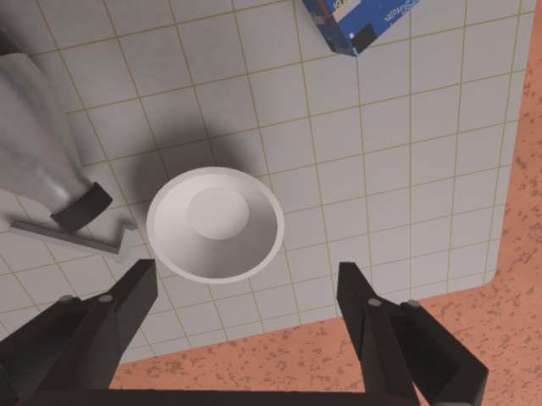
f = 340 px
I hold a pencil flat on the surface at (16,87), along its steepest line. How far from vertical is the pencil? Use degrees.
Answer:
26
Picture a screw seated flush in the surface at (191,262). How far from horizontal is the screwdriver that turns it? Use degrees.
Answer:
38
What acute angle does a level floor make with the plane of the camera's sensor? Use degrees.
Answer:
27
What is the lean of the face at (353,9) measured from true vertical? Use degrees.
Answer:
72
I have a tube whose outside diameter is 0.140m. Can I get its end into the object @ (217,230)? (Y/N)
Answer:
N
